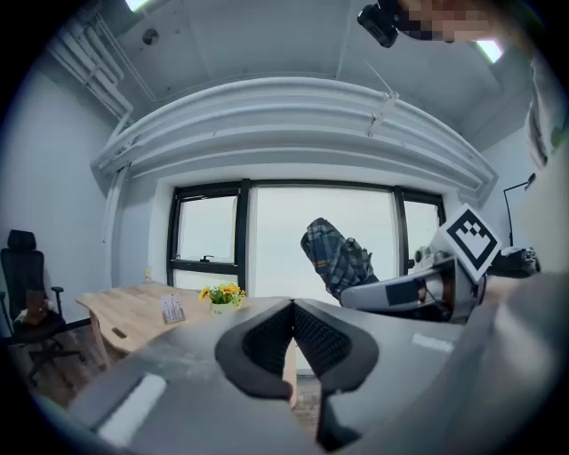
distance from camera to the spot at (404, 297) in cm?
9.1 cm

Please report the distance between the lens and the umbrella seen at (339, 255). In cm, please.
15.9 cm

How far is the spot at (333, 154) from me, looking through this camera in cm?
102.4 cm

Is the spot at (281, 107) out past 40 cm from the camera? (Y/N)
Y

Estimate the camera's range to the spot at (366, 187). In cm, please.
125.2 cm

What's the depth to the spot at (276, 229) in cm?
128.8 cm

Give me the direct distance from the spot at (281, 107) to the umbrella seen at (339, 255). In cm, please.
103.6 cm

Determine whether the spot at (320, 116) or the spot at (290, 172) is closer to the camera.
the spot at (320, 116)

